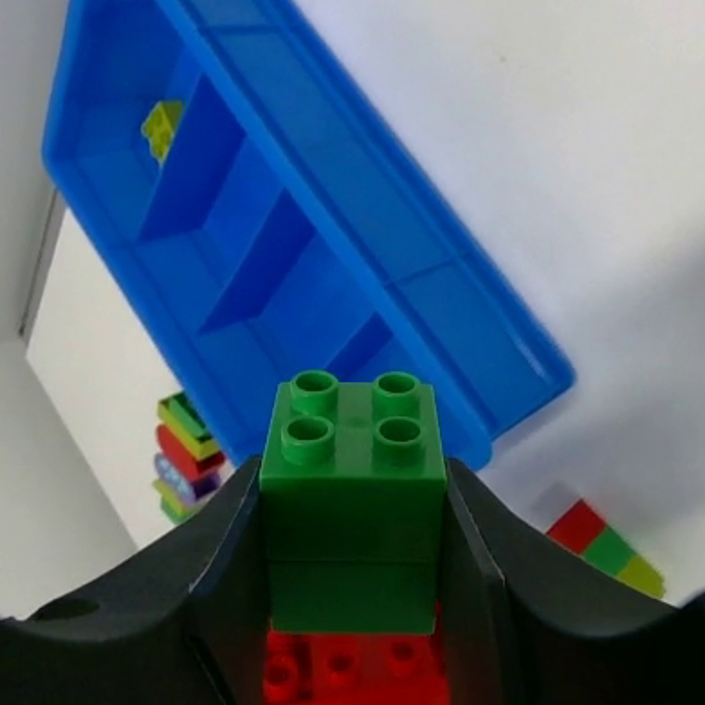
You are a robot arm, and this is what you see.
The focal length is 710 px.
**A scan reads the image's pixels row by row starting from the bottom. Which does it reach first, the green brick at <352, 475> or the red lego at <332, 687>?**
the red lego

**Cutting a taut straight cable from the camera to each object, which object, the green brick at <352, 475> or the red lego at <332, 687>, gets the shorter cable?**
the green brick

